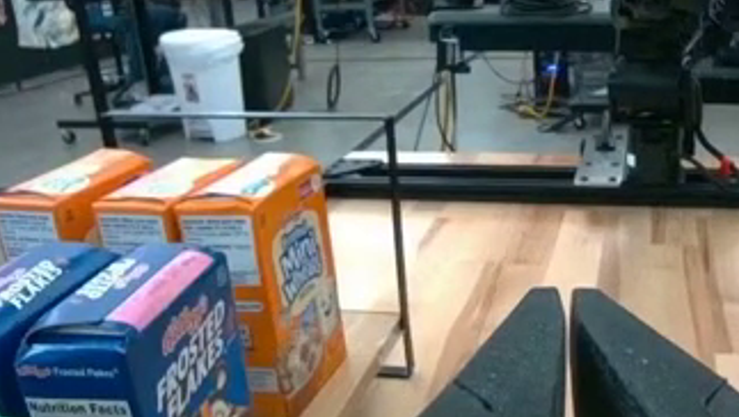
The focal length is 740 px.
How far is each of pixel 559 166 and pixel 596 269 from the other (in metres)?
0.229

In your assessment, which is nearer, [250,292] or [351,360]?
[250,292]

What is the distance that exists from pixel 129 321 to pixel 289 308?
0.462 ft

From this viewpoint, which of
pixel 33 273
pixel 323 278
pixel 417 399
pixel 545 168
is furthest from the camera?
pixel 545 168

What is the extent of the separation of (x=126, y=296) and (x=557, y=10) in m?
1.031

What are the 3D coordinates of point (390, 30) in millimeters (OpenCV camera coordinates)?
(179, -1415, 5935)

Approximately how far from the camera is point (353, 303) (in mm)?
618

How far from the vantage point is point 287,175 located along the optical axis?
395mm

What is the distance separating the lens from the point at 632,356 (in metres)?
0.078

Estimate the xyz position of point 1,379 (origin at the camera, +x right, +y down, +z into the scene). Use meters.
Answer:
(-0.118, 0.055, 0.266)

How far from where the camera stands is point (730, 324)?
0.512m

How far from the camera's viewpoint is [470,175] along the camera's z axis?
85.4cm

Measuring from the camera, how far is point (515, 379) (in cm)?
7.4

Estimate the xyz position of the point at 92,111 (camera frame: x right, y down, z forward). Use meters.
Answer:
(-1.715, -0.620, 5.022)

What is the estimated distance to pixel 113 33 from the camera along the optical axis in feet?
15.465

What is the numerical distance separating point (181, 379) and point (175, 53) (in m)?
4.256

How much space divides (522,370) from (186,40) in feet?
14.640

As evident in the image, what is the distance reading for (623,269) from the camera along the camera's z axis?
0.616 metres

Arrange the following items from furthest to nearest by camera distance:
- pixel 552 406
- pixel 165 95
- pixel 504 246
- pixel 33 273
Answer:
pixel 165 95 → pixel 504 246 → pixel 33 273 → pixel 552 406

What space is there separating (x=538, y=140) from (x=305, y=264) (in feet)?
10.583

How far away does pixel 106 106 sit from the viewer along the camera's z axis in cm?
462.4

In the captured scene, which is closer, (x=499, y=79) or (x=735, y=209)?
(x=735, y=209)

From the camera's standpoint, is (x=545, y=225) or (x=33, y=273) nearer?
(x=33, y=273)
